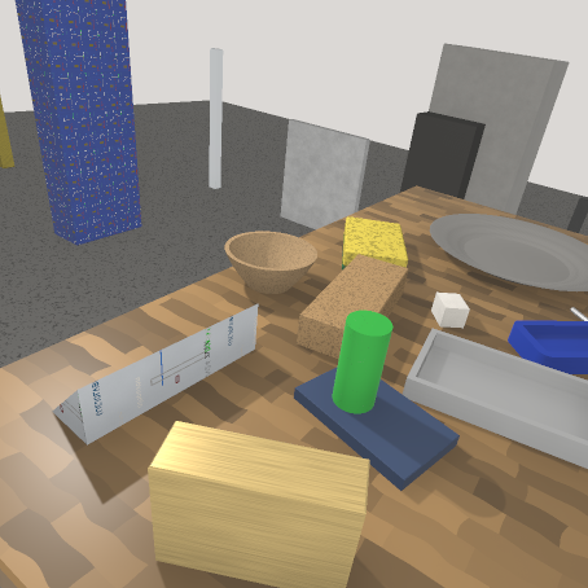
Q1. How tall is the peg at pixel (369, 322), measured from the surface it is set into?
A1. approximately 2.4 in

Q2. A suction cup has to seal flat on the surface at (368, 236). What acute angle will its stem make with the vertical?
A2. approximately 0°

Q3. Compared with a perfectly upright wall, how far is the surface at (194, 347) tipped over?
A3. approximately 0°

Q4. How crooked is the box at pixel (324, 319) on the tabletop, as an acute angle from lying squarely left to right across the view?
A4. approximately 64°

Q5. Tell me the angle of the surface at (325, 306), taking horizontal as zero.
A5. approximately 0°

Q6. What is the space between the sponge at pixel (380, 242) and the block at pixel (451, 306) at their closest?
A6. approximately 2.4 in

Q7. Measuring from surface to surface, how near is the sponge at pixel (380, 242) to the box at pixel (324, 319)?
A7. approximately 0.6 in

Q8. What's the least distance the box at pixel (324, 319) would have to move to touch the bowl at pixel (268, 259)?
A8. approximately 1.0 in

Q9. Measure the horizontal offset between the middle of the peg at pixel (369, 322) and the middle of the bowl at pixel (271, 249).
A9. approximately 7.2 in

